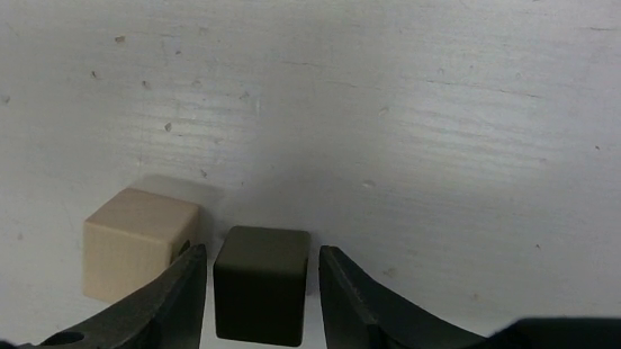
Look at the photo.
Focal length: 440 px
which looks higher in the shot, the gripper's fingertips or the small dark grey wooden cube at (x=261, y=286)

the gripper's fingertips

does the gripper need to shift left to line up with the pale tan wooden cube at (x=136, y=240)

yes

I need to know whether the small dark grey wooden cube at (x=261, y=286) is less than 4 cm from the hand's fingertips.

yes

